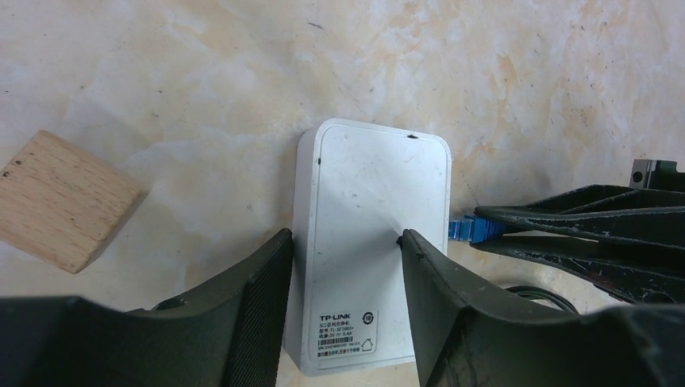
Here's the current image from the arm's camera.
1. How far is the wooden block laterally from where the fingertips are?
The TCP must translate sideways to align with the wooden block, by 7.7 cm left.
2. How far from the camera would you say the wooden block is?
The depth of the wooden block is 9.6 cm.
